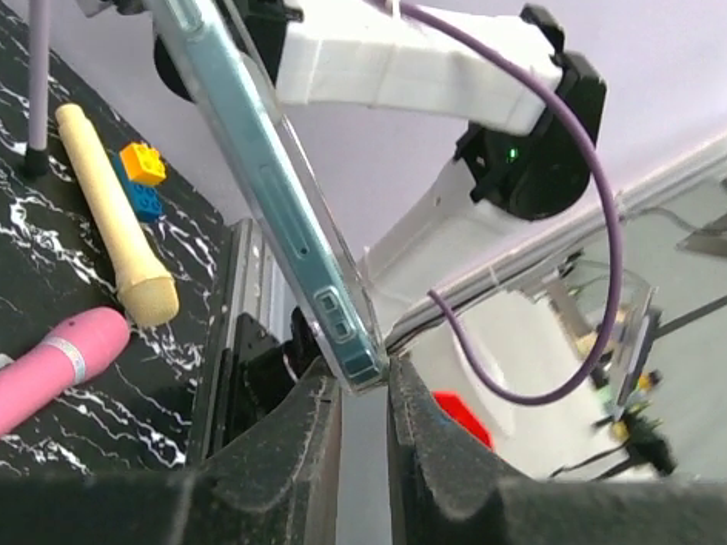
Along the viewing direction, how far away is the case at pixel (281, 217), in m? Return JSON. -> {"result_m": 0.124}
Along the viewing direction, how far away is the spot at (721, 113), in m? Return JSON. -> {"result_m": 0.823}
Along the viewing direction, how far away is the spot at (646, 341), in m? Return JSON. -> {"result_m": 0.810}
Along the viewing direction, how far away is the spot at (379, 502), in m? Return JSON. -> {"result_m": 0.762}
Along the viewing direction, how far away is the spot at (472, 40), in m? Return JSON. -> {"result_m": 0.362}
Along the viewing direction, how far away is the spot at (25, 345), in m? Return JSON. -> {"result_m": 0.426}
